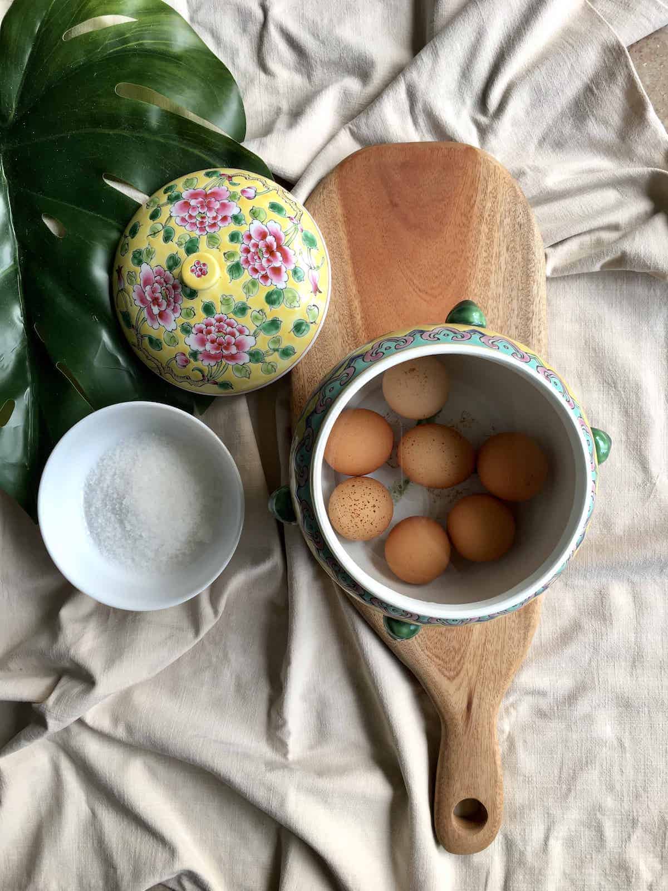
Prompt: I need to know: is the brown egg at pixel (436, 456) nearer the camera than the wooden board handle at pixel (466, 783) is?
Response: yes

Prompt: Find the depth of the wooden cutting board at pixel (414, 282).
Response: 31.1 inches

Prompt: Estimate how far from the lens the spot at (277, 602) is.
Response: 32.9 inches

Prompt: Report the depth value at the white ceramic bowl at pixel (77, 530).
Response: 32.2 inches

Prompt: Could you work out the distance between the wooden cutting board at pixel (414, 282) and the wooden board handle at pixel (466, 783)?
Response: 14.6 inches

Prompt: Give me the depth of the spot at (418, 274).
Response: 31.2 inches

